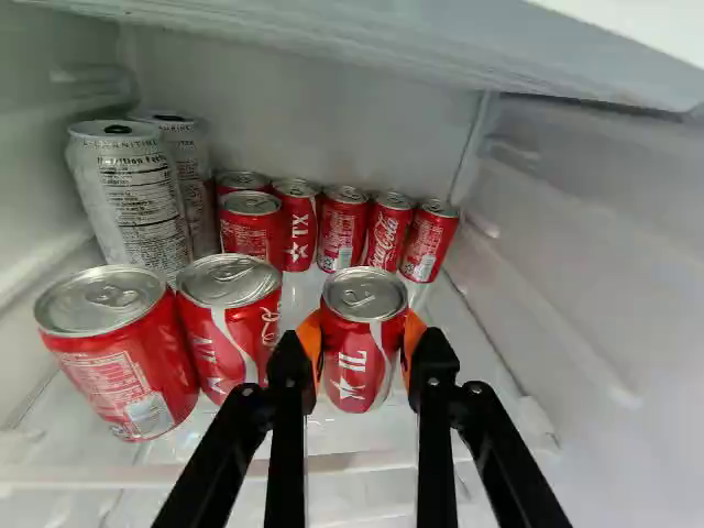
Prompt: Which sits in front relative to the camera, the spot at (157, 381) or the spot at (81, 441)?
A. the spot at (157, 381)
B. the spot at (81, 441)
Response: A.

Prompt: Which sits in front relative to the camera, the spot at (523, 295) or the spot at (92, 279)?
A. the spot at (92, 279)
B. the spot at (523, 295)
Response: A.

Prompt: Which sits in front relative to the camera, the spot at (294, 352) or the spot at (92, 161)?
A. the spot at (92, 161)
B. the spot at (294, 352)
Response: B.

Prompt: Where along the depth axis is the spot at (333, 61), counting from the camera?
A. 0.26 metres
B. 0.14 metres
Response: A.

